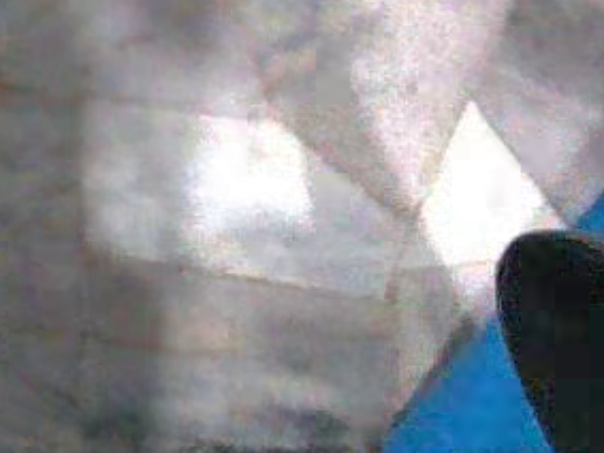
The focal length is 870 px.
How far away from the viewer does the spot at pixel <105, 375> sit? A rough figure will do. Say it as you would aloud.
Seventy centimetres.
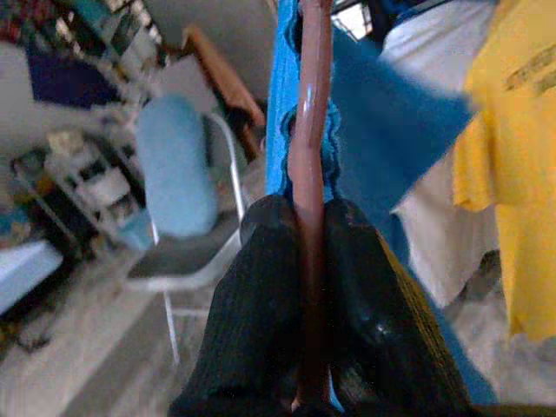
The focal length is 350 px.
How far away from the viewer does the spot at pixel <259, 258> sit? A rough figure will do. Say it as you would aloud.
Six centimetres.
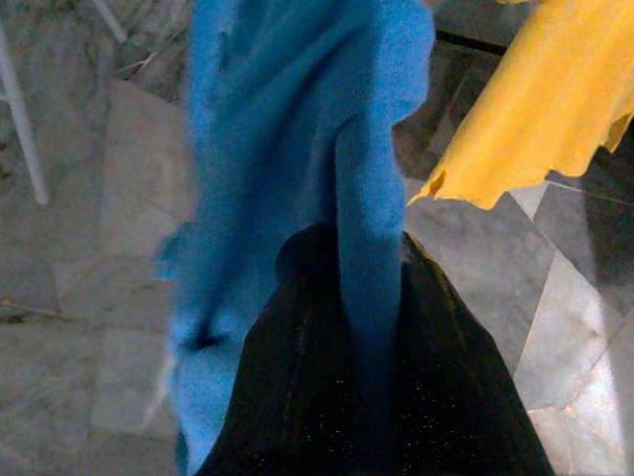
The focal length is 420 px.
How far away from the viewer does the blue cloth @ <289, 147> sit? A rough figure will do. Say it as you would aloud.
Ten centimetres.
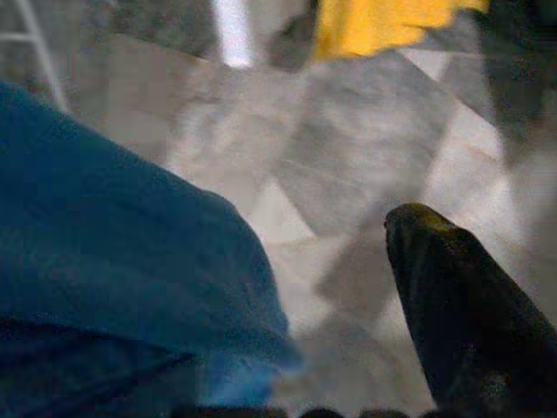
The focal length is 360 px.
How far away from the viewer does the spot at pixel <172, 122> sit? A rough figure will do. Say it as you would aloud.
Eighty-seven centimetres.
